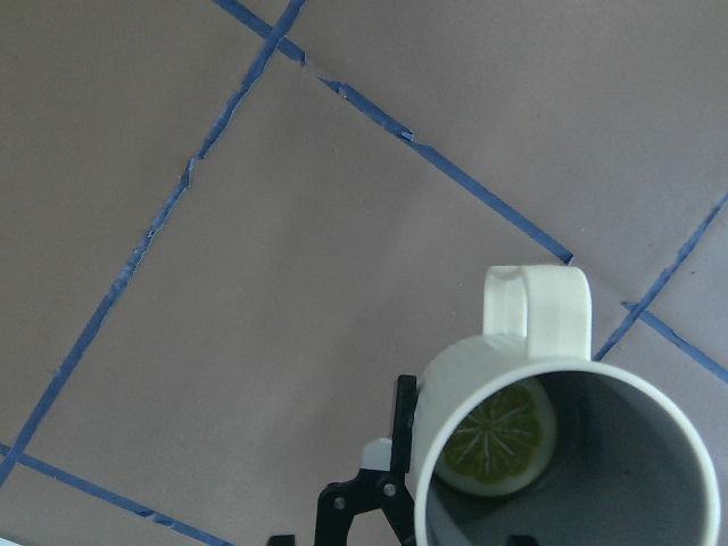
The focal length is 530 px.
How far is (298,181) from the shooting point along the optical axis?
0.411 m

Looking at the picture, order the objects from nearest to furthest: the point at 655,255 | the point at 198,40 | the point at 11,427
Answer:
1. the point at 198,40
2. the point at 11,427
3. the point at 655,255

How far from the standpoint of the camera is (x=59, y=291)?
405mm

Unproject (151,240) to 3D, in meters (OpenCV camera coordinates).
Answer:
(-0.163, -0.027, 0.405)

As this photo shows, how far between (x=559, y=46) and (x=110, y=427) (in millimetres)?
476

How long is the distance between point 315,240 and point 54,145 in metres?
0.200

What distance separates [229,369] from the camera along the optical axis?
443mm

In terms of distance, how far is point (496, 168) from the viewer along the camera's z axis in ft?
1.417

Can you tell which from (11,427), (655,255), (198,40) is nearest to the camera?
(198,40)

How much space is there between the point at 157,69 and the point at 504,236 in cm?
29.8

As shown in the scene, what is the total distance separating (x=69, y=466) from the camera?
44.3cm

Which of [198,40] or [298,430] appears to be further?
[298,430]

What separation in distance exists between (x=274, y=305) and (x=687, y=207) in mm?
372

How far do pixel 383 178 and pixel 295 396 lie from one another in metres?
0.201

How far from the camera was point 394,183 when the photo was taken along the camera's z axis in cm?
42.3

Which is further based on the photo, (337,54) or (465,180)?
(465,180)

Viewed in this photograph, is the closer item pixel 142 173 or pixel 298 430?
pixel 142 173

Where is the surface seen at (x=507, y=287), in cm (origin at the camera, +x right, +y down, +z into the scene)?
(5.7, 0.4, 21.1)

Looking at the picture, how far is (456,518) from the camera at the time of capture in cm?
21.4

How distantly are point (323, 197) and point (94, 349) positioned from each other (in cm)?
21.9

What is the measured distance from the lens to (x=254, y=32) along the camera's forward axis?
0.378 m

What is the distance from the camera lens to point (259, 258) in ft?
1.384

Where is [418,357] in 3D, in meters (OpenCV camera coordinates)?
(0.047, 0.072, 0.467)
